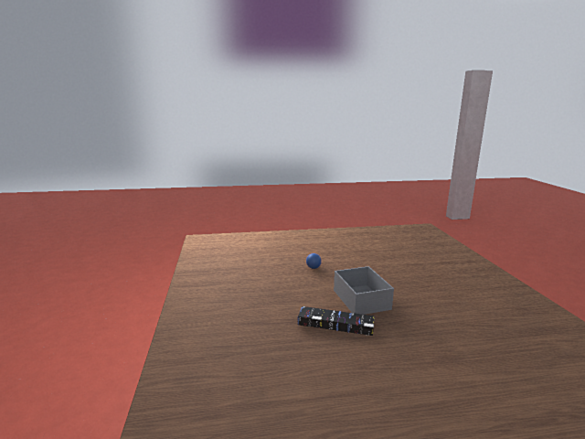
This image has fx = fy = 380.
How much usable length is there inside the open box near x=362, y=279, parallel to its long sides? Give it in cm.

11.4

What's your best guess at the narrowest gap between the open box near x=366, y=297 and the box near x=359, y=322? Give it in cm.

2.3

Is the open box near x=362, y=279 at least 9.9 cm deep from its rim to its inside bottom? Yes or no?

no

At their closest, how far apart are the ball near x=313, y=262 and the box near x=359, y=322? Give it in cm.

21.8

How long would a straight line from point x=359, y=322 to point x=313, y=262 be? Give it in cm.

28.8

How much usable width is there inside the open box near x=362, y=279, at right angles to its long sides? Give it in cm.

8.7

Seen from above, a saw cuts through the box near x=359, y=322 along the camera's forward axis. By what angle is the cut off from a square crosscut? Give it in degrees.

14

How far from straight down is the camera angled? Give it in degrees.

72

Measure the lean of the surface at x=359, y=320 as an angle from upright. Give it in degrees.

88

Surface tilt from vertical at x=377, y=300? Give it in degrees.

0

